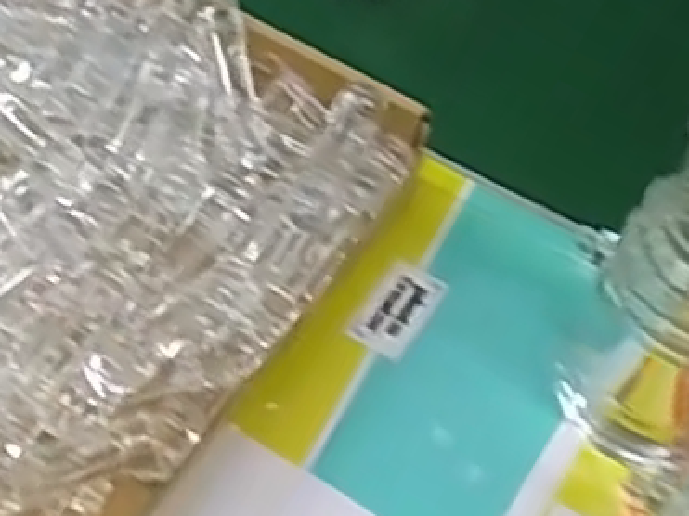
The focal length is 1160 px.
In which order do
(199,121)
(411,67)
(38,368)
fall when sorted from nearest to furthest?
(38,368) → (199,121) → (411,67)

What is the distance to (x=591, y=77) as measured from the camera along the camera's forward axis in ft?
2.619

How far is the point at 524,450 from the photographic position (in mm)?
503

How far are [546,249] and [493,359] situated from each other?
0.233 feet

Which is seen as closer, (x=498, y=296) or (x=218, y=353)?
(x=218, y=353)

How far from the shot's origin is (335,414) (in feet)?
1.661

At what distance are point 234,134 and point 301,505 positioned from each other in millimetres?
170

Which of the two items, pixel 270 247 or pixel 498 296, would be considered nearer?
pixel 270 247

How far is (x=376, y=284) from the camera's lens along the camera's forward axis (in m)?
0.546

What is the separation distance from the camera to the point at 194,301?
472 millimetres

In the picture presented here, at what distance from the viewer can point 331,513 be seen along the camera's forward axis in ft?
1.591

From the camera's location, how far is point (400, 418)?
0.509 metres

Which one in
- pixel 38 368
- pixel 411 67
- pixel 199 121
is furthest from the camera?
pixel 411 67

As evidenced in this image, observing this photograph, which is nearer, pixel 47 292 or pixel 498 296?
pixel 47 292

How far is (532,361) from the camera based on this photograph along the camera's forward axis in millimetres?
529

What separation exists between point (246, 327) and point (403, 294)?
0.332ft

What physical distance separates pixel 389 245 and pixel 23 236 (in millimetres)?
174

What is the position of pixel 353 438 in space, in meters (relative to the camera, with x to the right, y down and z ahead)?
(0.004, 0.078, 0.501)

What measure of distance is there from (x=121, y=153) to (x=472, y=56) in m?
0.360

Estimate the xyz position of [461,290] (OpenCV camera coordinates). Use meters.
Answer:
(0.054, 0.015, 0.548)

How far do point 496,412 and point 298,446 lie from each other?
0.089 metres

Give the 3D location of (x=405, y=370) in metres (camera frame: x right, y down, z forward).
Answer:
(0.027, 0.050, 0.522)

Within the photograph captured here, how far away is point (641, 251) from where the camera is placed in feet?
1.430
